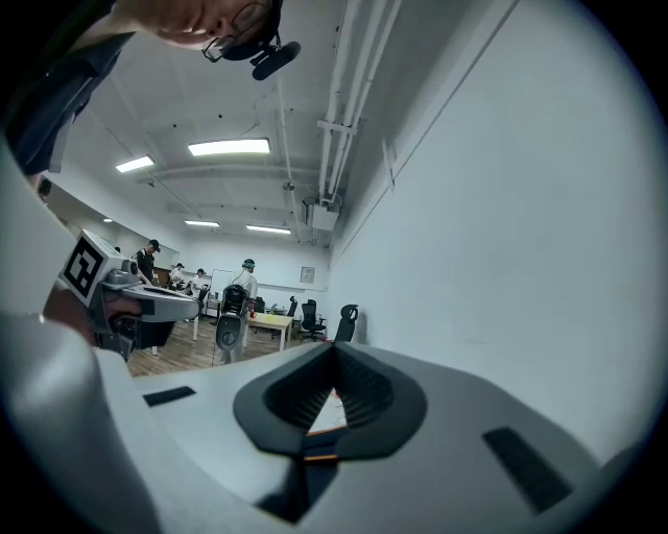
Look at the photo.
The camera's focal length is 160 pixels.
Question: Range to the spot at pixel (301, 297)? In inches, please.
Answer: Roughly 195.4in from the viewpoint.

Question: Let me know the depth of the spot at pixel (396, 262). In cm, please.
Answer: Close to 101.7cm.

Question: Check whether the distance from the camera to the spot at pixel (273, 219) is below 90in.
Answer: Nope

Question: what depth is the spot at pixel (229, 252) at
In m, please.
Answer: Around 4.768m.

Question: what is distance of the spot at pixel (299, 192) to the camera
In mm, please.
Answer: About 3267mm.

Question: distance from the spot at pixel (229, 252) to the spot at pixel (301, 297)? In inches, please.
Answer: Somewhere around 114.8in.

